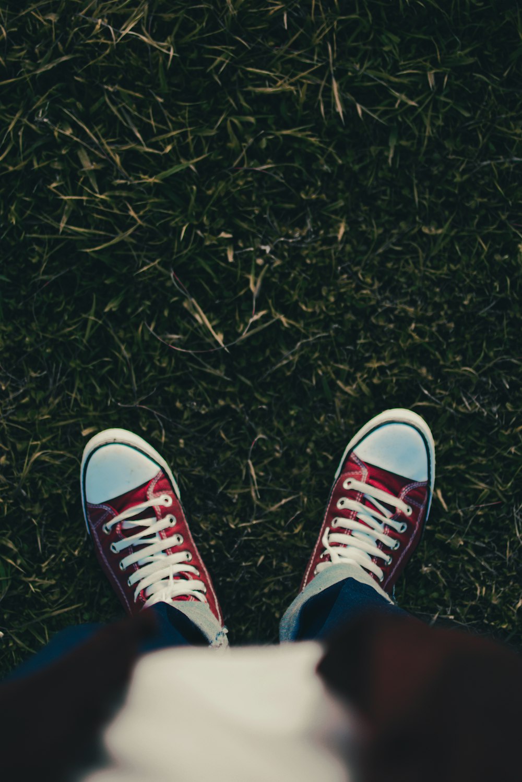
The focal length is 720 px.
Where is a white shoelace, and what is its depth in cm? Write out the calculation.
Position in the image: (156, 556)
Edge pixels: (130, 508), (177, 597)
Apparent size = sqrt((177 - 130)^2 + (597 - 508)^2) = 101 px
Physical size ≈ 10.3 cm
Distance from the camera = focal length * physical size / apparent size = 720 * 10.3 / 101 = 73.4 cm
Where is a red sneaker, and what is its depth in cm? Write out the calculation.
Position in the image: (140, 525)
Edge pixels: (99, 432), (220, 623)
Apparent size = sqrt((220 - 99)^2 + (623 - 432)^2) = 226 px
Physical size ≈ 23.1 cm
Distance from the camera = focal length * physical size / apparent size = 720 * 23.1 / 226 = 73.6 cm
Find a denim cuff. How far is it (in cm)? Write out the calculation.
Position in the image: (320, 586)
Edge pixels: (279, 622), (363, 569)
Apparent size = sqrt((363 - 279)^2 + (622 - 569)^2) = 99 px
Physical size ≈ 9.0 cm
Distance from the camera = focal length * physical size / apparent size = 720 * 9.0 / 99 = 65.5 cm
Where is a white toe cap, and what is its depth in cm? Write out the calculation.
Position in the image: (396, 450)
Edge pixels: (362, 439), (427, 462)
Apparent size = sqrt((427 - 362)^2 + (462 - 439)^2) = 69 px
Physical size ≈ 7.1 cm
Distance from the camera = focal length * physical size / apparent size = 720 * 7.1 / 69 = 74.1 cm
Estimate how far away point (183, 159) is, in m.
0.712
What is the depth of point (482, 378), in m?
0.730
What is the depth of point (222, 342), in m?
0.719
